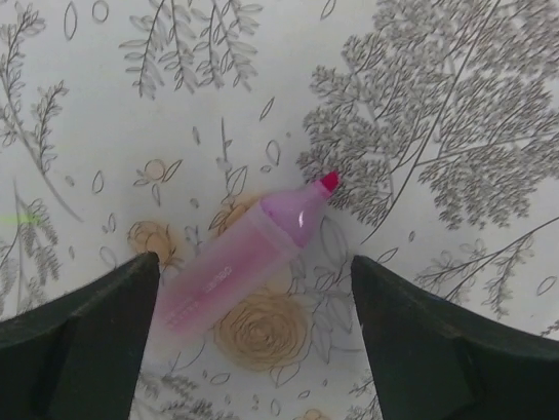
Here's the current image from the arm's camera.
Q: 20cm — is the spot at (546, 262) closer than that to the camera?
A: Yes
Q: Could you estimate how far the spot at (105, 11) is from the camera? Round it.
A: 13cm
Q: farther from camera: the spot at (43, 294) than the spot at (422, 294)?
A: Yes
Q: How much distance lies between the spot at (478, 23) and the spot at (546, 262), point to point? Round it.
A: 9cm
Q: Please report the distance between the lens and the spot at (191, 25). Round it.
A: 13cm
